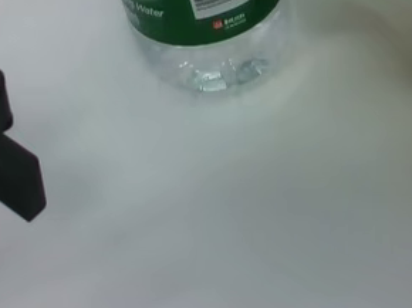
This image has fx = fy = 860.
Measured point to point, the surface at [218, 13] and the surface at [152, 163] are 5.8 centimetres apart.
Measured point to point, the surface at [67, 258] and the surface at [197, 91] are 8.1 centimetres apart.
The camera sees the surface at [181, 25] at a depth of 28.8 centimetres.
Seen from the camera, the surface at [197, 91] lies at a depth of 32.2 centimetres.
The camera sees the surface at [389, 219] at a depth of 26.9 centimetres.
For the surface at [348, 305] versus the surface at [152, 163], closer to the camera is the surface at [348, 305].
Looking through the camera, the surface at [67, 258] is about 28.6 centimetres away.
